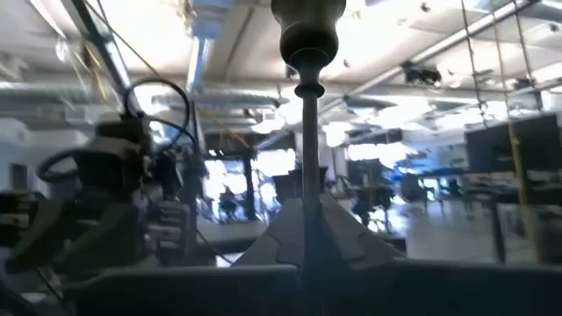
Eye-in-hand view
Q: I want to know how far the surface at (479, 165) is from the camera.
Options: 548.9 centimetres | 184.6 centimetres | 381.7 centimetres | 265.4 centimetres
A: 265.4 centimetres
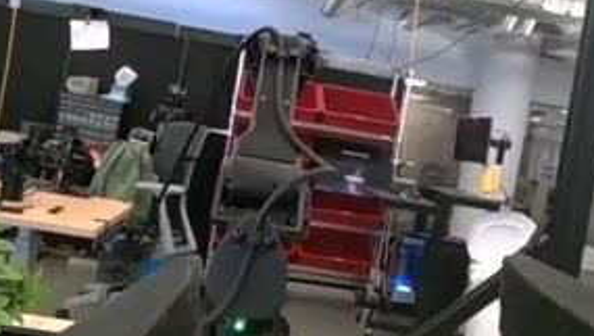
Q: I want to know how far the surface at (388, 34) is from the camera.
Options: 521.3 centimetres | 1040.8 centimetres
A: 521.3 centimetres
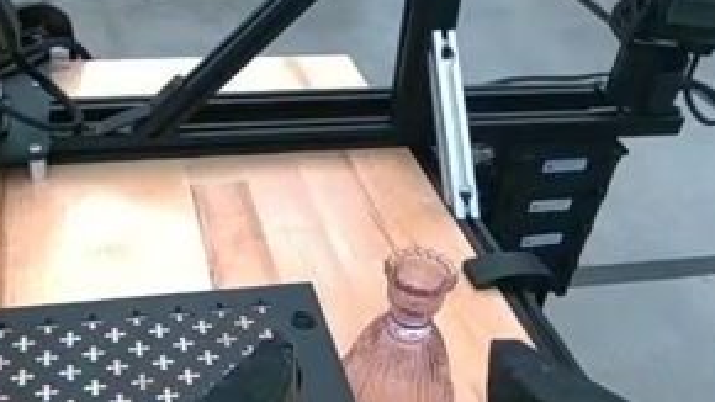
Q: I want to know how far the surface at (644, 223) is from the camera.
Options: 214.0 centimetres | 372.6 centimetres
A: 214.0 centimetres
